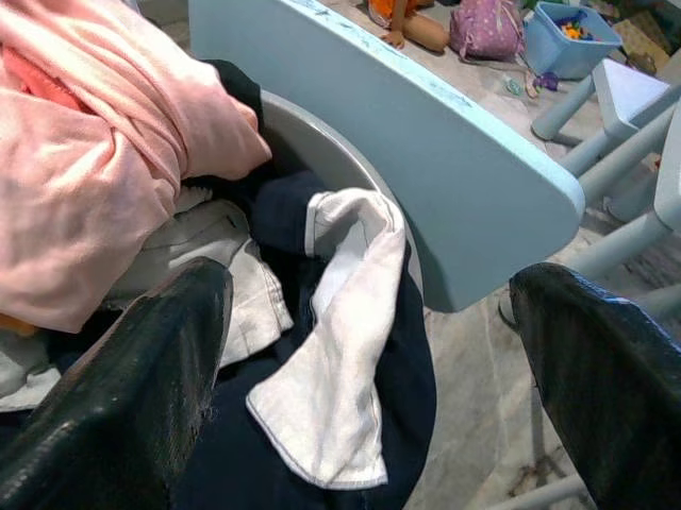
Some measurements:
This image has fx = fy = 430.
Question: What is the Euclidean distance between point 436,482 and point 569,208?
(A) 129.1 centimeters (B) 69.3 centimeters
Answer: B

Question: Of the two, point 254,184 and point 434,26, which is closest to the camera?
(A) point 254,184 (B) point 434,26
Answer: A

Question: How far is point 608,264 from point 254,184?
(A) 101.8 centimeters (B) 69.3 centimeters (C) 149.7 centimeters (D) 47.1 centimeters
Answer: B

Question: which is deeper point 608,264 or point 569,208
(A) point 569,208 (B) point 608,264
Answer: B

Question: I'm trying to tell which is farther from the camera, point 327,423 or point 621,116.
(A) point 327,423 (B) point 621,116
Answer: B

